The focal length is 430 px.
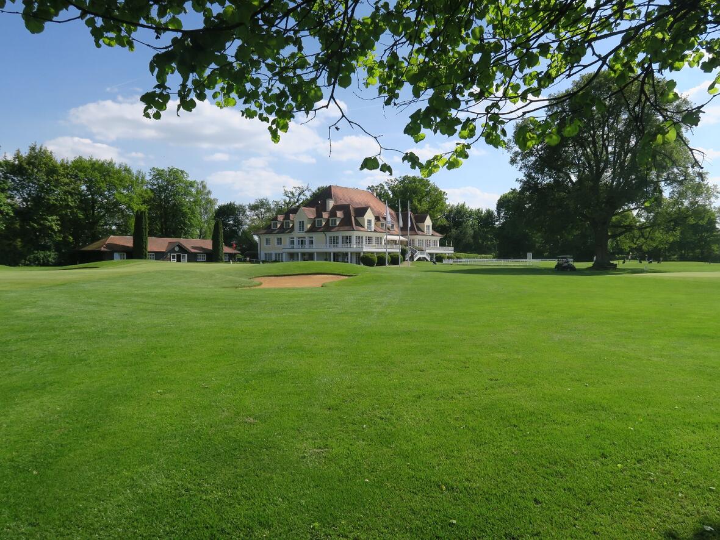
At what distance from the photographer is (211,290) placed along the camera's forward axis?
20219mm

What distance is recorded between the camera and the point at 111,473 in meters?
3.86

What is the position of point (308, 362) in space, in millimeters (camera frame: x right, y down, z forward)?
(-892, 1593, 7426)

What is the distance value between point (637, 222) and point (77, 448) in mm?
55618

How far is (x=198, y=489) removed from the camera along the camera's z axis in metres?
3.68

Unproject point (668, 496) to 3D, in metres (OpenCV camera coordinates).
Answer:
(2.53, 1.86, 3.53)

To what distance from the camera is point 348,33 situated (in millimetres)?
5453

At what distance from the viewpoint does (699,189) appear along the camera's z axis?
42.7 m

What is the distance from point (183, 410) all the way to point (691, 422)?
19.2 ft

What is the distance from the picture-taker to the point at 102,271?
31.6 m

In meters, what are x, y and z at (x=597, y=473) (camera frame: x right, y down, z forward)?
(2.14, 1.83, 3.86)

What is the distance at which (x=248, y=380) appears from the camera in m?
6.38

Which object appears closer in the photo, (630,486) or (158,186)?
(630,486)

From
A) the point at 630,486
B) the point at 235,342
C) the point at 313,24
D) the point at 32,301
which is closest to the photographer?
the point at 630,486

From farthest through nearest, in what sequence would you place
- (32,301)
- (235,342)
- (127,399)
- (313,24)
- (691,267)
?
(691,267)
(32,301)
(235,342)
(127,399)
(313,24)

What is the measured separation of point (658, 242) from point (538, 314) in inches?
1792

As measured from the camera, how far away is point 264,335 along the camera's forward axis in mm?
9672

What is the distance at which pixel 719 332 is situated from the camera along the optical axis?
32.3 ft

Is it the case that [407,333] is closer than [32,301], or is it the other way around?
[407,333]

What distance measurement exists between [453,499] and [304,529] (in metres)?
1.23

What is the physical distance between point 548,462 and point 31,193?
71.6 m

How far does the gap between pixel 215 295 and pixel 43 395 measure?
40.6 feet

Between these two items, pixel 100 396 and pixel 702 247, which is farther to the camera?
pixel 702 247
